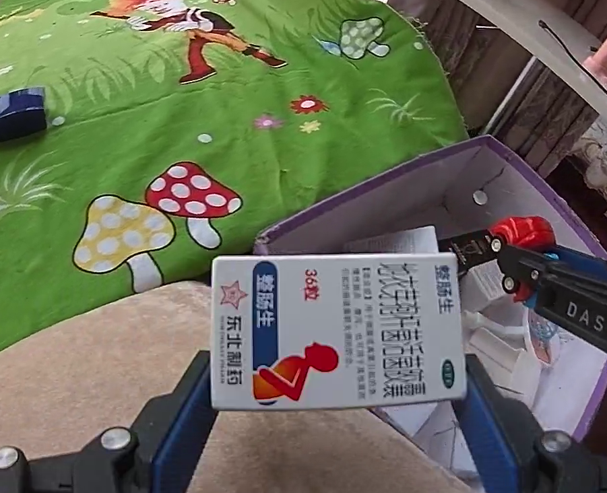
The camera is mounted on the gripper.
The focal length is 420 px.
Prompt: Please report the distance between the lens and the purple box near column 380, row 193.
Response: Seen from the camera, the purple box near column 380, row 193 lies at a depth of 0.329 m.

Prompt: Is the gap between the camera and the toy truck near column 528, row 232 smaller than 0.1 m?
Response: No.

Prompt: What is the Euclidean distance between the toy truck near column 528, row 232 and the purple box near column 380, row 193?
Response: The toy truck near column 528, row 232 and the purple box near column 380, row 193 sit about 0.133 m from each other.

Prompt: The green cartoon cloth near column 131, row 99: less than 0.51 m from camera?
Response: Yes.

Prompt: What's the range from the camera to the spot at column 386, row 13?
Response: Looking through the camera, the spot at column 386, row 13 is about 0.402 m away.

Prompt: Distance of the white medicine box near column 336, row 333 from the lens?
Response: The white medicine box near column 336, row 333 lies at roughly 0.101 m from the camera.

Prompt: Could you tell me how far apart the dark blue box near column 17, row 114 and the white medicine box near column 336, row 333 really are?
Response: The actual distance between the dark blue box near column 17, row 114 and the white medicine box near column 336, row 333 is close to 0.287 m.

